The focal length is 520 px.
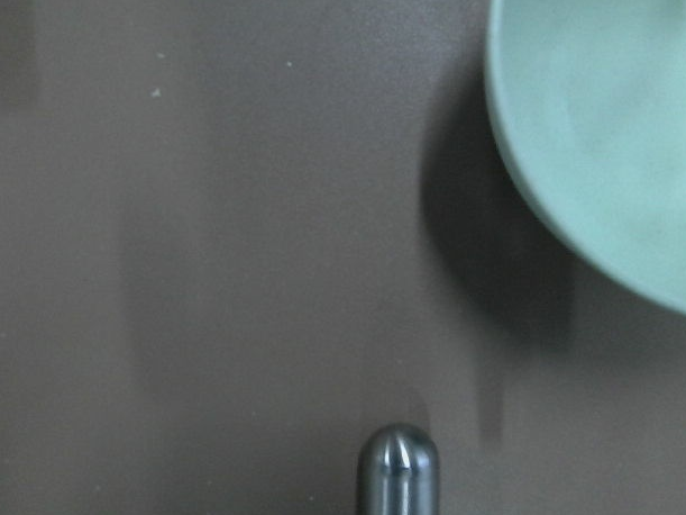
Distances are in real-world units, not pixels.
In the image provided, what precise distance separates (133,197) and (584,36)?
16.1cm

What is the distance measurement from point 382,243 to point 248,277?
48 mm

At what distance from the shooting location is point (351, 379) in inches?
7.09

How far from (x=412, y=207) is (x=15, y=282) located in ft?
0.464

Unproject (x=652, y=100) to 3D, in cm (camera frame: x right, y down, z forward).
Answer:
(10.3, -5.2, 17.2)

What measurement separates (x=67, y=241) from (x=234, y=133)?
0.227ft

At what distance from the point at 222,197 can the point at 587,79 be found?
0.129 m

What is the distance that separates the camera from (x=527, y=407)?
0.179 m

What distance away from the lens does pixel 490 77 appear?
0.122 meters

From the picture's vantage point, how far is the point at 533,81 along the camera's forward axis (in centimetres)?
16.8

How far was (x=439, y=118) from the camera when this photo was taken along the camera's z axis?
17.6 centimetres

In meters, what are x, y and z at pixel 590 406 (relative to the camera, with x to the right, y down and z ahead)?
(0.085, 0.051, 0.179)

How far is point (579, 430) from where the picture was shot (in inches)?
7.06

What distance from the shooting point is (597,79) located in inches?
6.76

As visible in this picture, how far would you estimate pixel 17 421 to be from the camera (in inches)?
7.24

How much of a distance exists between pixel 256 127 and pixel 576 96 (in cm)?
10.7

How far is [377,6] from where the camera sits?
17.6 centimetres

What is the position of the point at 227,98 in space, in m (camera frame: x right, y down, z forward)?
(-0.040, -0.055, 0.178)
